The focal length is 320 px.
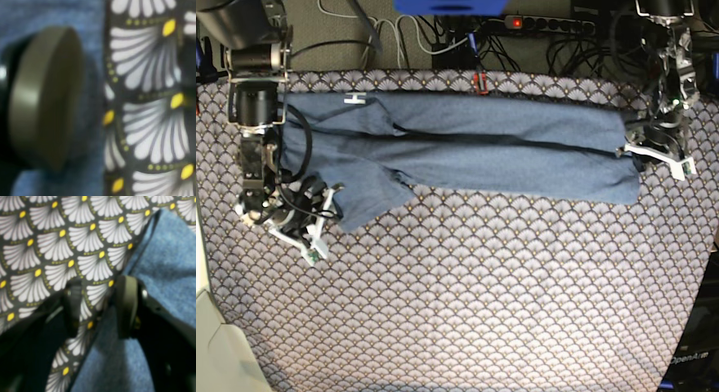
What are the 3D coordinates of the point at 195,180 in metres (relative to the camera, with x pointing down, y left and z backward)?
(0.031, -0.037, -0.121)

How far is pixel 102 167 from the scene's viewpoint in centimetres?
11.9

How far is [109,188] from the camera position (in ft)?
0.395

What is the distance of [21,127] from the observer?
0.080m

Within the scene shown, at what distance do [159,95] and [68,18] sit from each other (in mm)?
42

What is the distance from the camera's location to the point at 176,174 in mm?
120

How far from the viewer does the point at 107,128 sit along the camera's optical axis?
0.117 meters

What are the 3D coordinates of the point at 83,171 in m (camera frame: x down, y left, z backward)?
(0.026, 0.005, -0.119)

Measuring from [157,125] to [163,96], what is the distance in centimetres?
1.1

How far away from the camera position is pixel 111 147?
4.64 inches

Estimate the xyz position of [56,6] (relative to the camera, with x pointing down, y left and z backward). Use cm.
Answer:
(-3.1, 1.4, -11.1)

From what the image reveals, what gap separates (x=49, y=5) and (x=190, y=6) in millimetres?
49

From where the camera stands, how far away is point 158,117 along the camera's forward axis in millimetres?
116

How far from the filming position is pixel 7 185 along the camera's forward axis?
91 millimetres

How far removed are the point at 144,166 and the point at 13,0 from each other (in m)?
0.075

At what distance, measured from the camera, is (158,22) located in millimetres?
110
